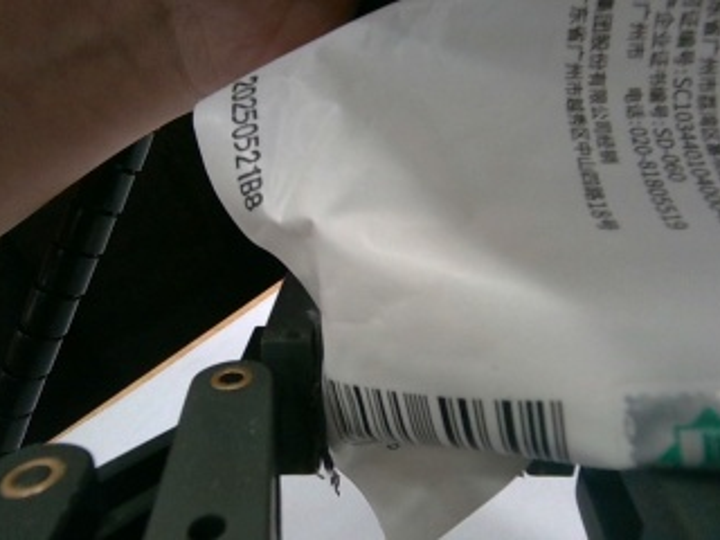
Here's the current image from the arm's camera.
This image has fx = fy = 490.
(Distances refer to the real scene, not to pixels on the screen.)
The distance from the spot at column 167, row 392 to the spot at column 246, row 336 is 7.2 centimeters.
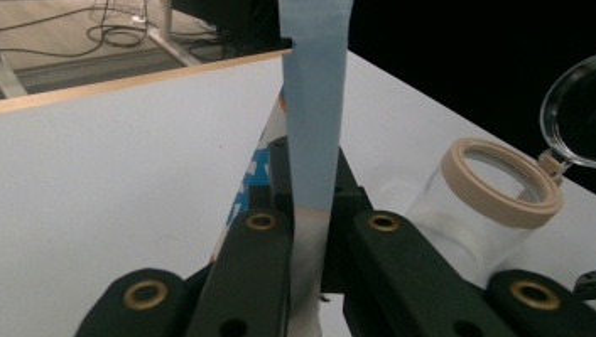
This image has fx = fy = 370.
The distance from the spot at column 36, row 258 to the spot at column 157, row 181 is 10.3 centimeters.
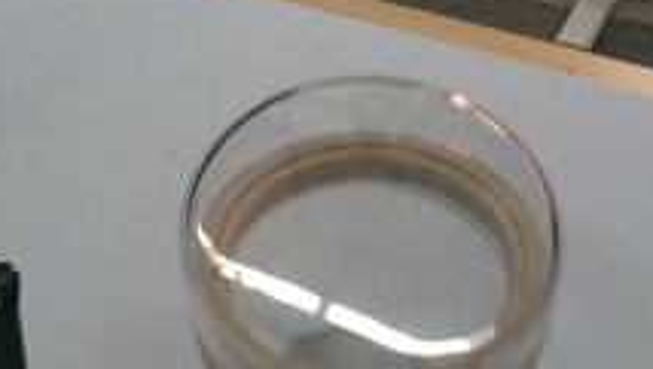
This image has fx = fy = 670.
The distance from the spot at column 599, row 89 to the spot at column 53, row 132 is 26.1 centimeters.
